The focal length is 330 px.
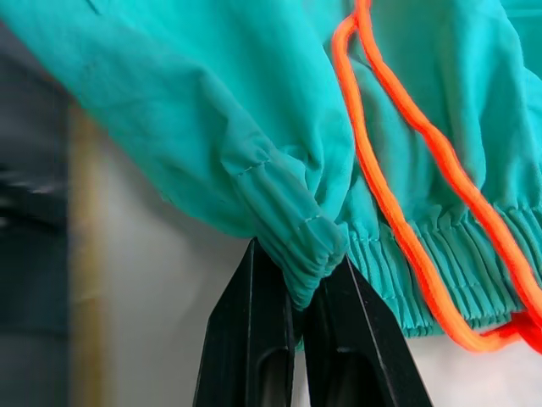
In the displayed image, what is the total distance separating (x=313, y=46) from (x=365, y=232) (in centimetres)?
5.7

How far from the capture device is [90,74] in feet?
0.306

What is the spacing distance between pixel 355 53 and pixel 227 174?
0.236 feet

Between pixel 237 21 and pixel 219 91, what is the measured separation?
36 millimetres

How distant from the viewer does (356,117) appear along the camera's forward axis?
103 millimetres

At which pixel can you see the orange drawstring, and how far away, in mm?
(382, 190), 95 mm

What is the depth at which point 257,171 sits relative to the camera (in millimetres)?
69

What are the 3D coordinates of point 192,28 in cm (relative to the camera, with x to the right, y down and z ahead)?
(-2.6, -5.6, 10.7)

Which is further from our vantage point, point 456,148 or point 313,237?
point 456,148

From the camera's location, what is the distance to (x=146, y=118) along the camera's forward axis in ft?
0.297

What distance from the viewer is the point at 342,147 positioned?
91mm

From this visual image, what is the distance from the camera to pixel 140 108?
9.1cm

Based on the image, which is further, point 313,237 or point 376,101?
point 376,101

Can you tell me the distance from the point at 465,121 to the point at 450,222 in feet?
0.106

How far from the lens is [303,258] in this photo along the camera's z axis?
0.208ft

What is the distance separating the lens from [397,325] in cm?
6.3

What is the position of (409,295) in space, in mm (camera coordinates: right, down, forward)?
(37, 25, 88)
